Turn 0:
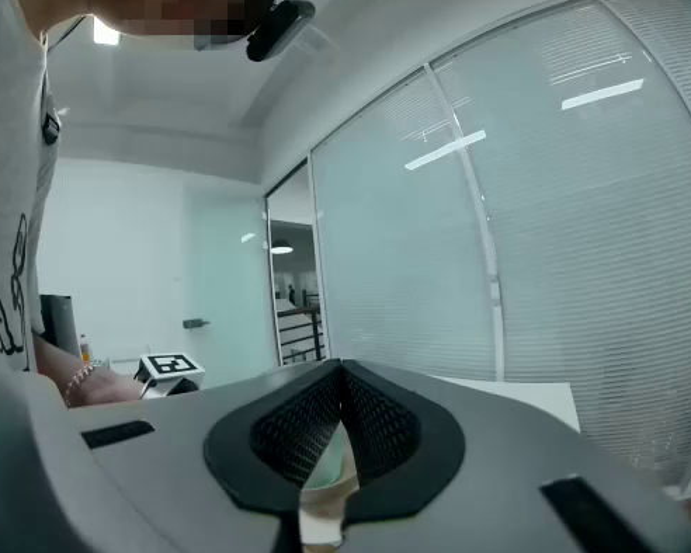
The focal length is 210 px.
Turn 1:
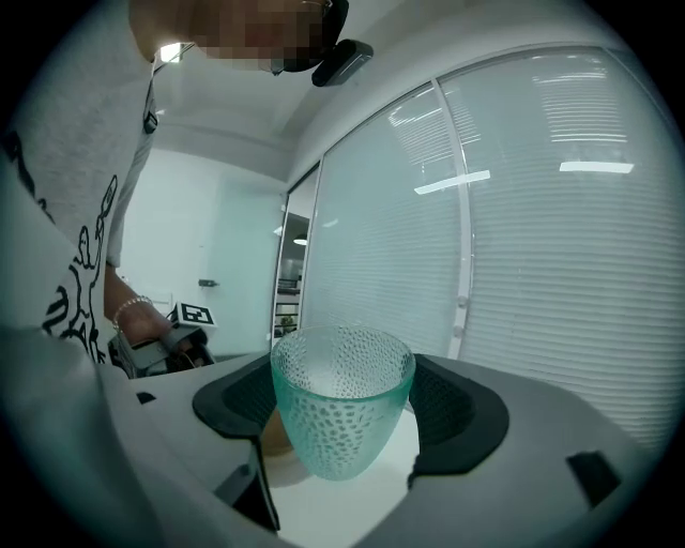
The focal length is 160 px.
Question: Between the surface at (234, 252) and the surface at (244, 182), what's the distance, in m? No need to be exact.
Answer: 0.9 m

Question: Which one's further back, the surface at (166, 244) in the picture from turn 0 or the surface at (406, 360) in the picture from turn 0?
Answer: The surface at (166, 244) in the picture from turn 0

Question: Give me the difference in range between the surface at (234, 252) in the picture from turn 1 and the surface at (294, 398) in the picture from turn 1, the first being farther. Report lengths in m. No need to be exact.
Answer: 1.6 m

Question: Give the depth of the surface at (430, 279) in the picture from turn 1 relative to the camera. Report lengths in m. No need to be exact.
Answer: 0.6 m

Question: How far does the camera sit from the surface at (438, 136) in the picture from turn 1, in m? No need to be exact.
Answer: 0.5 m

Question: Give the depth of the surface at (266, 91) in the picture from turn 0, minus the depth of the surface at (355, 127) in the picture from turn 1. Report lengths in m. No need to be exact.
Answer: 0.8 m

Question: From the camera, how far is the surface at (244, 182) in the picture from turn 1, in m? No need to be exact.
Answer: 1.7 m

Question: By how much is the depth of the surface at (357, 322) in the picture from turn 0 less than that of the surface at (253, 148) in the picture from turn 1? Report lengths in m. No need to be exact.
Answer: 0.3 m

